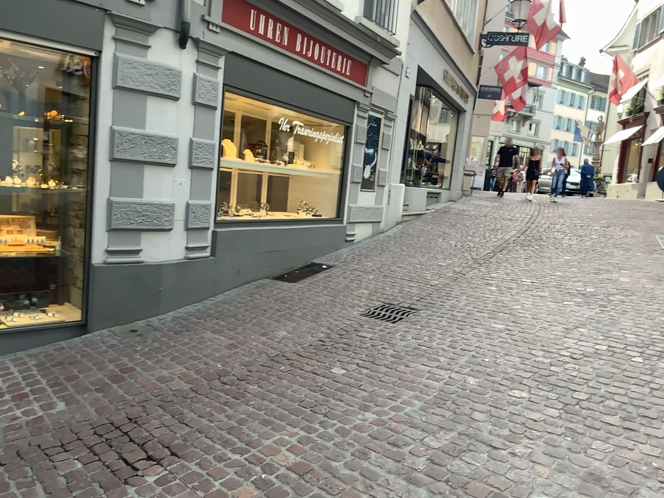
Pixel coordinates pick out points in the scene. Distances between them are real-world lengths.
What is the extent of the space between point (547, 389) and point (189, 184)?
130 inches

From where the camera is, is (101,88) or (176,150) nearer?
(101,88)

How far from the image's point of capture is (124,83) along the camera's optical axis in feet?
14.0

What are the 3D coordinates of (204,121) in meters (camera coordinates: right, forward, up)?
(-1.10, 4.98, 1.15)

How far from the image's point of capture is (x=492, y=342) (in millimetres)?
4277

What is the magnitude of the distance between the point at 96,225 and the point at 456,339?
9.65ft

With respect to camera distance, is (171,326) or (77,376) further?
(171,326)

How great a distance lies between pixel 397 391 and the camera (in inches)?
131

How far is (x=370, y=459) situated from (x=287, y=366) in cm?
129

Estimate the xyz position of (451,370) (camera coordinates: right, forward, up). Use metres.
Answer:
(0.82, 3.66, -0.80)

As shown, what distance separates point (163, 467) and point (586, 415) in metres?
2.22

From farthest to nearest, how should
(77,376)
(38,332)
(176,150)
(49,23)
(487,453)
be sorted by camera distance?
(176,150)
(38,332)
(49,23)
(77,376)
(487,453)

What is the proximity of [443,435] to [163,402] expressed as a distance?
161 cm

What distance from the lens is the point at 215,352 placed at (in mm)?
3975

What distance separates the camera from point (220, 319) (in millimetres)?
4680

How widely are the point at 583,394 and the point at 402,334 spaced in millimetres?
1471

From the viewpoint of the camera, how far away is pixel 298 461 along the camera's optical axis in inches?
100

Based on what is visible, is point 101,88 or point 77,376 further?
point 101,88

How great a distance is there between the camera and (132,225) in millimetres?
4488

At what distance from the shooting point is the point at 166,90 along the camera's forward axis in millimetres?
4512

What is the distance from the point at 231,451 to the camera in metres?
2.67

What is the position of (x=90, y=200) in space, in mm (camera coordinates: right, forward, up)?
(-1857, 4359, 390)

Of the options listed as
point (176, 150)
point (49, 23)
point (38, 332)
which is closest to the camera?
point (49, 23)
